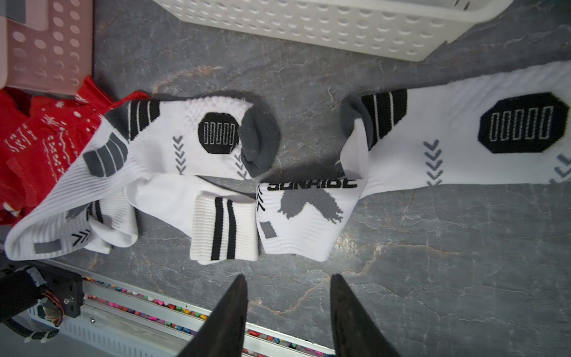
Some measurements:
Give me the side offset to the white socks @ (308, 222), measured from the fingertips. Report lengths in centimetres.
Around 2.0 cm right.
please estimate depth for the white socks @ (308, 222)
Report lengths in centimetres.
Maybe 19.2 cm.
